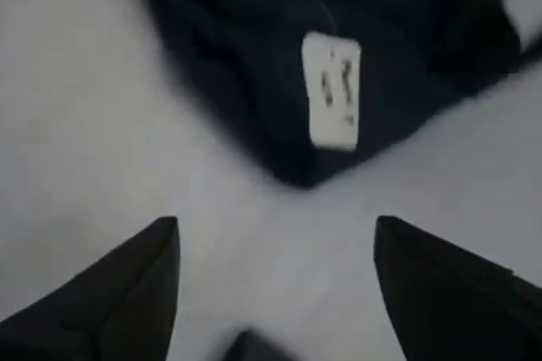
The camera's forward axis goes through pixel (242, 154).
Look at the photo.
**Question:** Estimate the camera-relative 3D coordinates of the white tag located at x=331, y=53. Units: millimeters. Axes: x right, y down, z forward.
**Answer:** (45, -50, 238)

